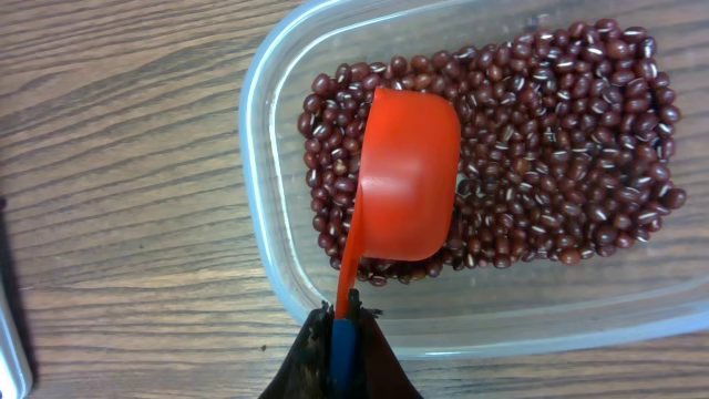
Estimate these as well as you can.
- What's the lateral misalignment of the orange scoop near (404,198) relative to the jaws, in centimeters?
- Something like 1.6 cm right.
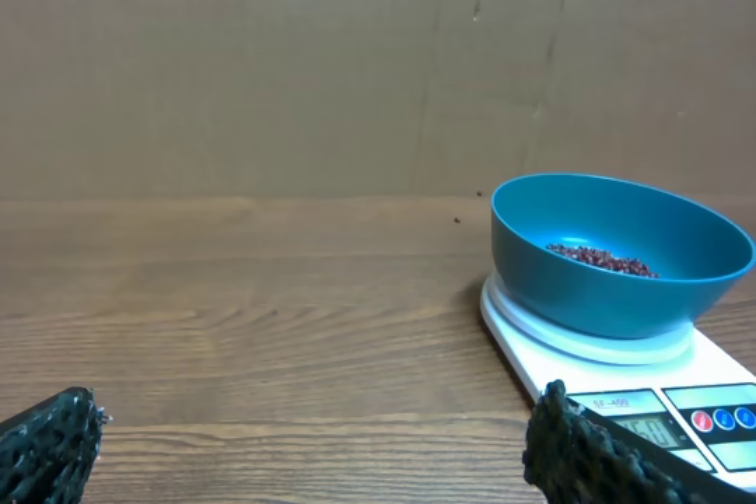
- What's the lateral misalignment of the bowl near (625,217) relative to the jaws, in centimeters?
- Something like 26.3 cm right.
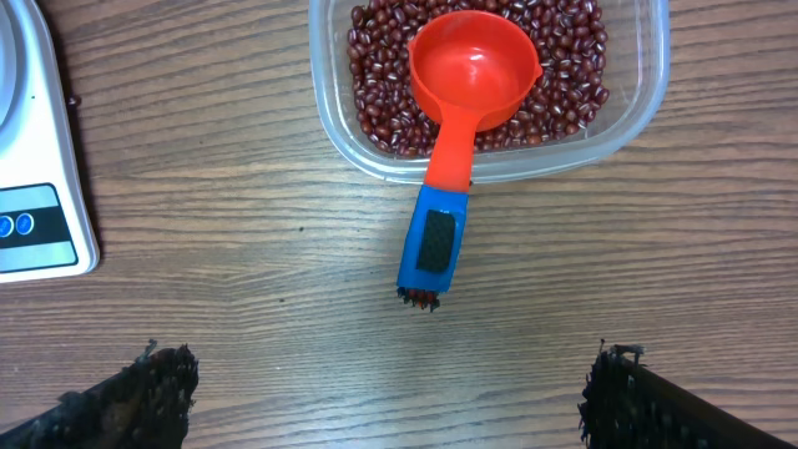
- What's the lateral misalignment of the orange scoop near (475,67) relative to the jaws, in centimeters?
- Something like 4.4 cm right.
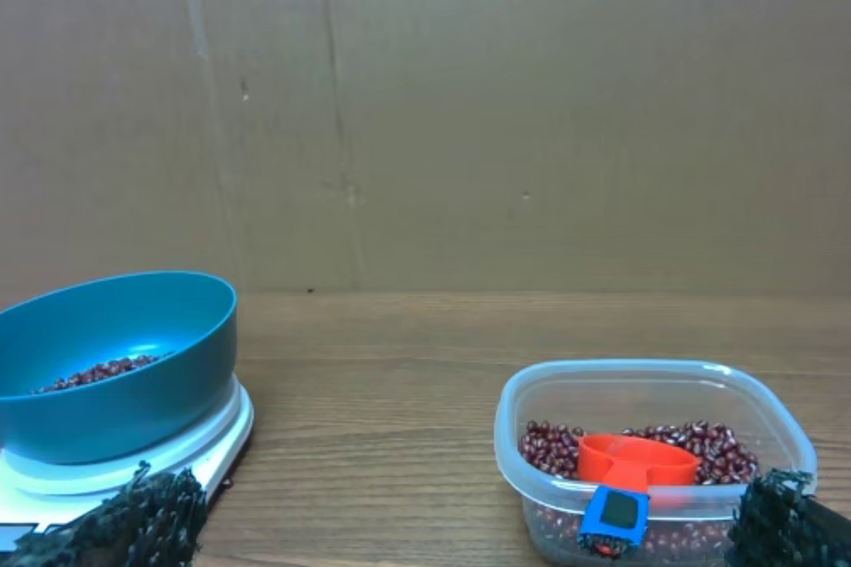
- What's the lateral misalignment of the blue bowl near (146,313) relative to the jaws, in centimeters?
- Something like 26.0 cm left.
